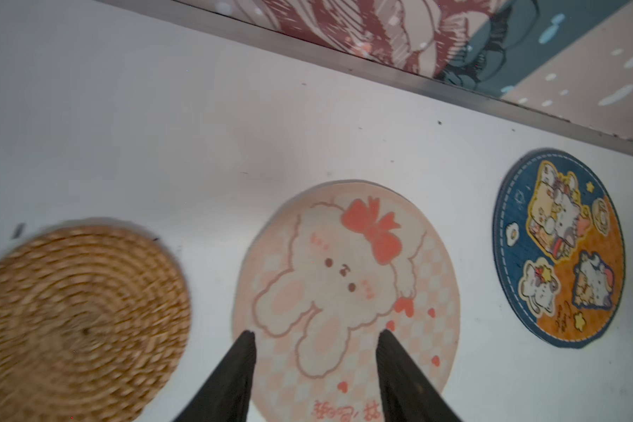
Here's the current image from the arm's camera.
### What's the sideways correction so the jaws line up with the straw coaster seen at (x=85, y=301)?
left by 12.9 centimeters

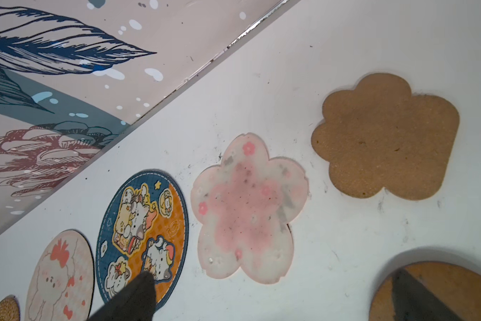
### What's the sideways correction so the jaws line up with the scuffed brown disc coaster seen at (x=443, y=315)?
right by 5.0 centimeters

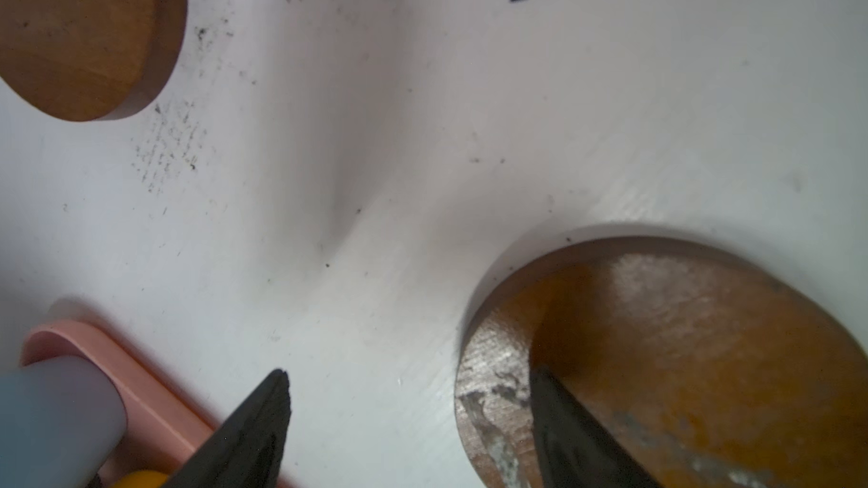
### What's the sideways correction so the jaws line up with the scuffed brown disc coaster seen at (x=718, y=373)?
right by 8.3 centimeters

